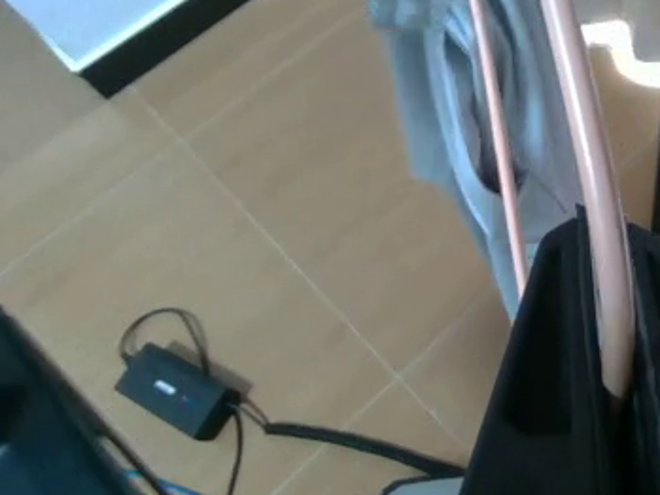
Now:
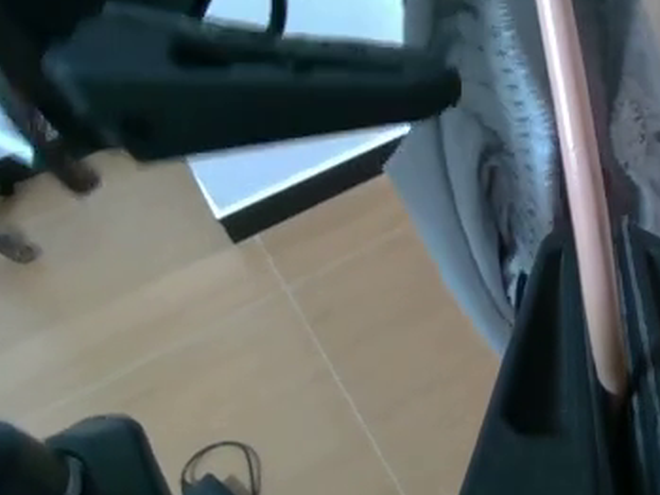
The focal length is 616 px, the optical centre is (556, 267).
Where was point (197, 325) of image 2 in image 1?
[91, 196]
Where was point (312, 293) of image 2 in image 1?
[210, 142]
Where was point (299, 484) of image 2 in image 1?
[246, 337]
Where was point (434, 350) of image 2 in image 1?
[355, 183]
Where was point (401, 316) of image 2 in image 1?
[313, 152]
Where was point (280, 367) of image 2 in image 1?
[195, 226]
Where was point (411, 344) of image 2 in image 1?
[330, 180]
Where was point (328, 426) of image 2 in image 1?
[261, 276]
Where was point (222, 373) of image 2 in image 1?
[133, 241]
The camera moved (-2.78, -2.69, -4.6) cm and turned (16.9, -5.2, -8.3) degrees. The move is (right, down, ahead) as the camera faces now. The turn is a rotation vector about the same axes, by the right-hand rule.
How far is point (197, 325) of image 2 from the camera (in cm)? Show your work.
Same point in image 1: (91, 196)
Lens distortion: too large to triangulate
Depth by eye: about 148.7 cm
